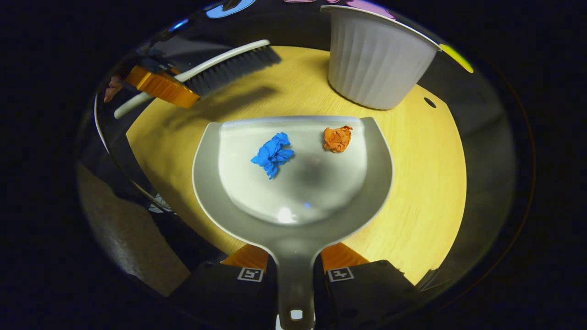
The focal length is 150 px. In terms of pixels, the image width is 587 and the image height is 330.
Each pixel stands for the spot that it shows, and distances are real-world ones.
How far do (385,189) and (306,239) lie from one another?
0.298 ft

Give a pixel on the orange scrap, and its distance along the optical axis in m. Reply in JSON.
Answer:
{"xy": [337, 139], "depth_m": 0.162}

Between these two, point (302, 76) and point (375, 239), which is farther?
point (302, 76)

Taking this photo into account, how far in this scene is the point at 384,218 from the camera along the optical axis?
16.2 cm

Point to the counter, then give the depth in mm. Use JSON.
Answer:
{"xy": [413, 183], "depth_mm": 175}

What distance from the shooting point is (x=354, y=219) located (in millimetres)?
120

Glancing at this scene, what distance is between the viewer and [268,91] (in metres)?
0.259

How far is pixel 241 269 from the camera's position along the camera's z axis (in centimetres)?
6.4

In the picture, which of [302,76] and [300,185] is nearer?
[300,185]

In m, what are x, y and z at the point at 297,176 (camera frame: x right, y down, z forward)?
(0.003, 0.010, 0.168)

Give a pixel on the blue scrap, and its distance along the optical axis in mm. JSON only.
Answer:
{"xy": [272, 153], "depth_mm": 155}

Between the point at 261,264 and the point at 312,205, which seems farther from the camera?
the point at 312,205

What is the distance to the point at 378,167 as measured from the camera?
5.66 inches

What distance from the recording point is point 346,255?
0.280 ft

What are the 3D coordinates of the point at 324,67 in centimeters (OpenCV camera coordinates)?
(7.8, -29.6, 28.6)

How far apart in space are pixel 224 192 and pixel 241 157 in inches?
2.10

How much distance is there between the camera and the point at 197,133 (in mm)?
234

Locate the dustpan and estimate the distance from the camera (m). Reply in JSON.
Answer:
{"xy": [293, 215], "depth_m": 0.152}

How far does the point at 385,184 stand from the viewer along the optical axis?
4.87 inches

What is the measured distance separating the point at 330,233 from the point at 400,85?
0.784 feet

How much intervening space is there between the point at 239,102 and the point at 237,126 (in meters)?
0.117

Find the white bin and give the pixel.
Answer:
(373,63)
